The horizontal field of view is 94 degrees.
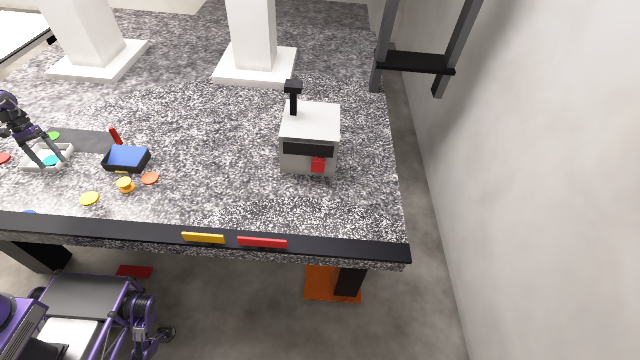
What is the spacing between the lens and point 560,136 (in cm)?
116.8

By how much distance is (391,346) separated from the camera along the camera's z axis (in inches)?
66.25

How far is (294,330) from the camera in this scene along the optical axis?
1704mm

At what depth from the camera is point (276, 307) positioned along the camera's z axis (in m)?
1.779

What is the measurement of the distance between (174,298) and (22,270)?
0.959 m

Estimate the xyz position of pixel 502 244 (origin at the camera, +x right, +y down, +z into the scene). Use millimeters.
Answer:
(890, 315, 1465)

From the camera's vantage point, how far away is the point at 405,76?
11.400 ft

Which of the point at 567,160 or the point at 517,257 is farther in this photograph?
the point at 517,257

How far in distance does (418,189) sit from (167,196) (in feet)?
6.152

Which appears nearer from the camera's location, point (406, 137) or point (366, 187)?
point (366, 187)

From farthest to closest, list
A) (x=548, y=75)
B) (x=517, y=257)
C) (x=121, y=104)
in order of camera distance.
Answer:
(x=121, y=104), (x=517, y=257), (x=548, y=75)

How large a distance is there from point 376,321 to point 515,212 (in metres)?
0.965

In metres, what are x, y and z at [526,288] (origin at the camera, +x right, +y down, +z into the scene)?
(0.880, 0.463, 1.281)

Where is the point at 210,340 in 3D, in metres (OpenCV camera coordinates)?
(-0.599, 0.878, 1.644)

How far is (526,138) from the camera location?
135.9 centimetres

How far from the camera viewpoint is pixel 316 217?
1.233m

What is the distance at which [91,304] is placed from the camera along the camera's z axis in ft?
3.967

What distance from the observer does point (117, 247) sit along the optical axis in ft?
3.937

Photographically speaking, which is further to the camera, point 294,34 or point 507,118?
point 294,34

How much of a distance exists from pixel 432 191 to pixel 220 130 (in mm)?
1680

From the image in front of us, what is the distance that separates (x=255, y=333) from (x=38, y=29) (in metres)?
2.677

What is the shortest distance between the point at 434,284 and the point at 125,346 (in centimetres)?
181.7

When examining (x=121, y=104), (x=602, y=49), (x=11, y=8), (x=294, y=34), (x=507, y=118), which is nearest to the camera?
(x=602, y=49)
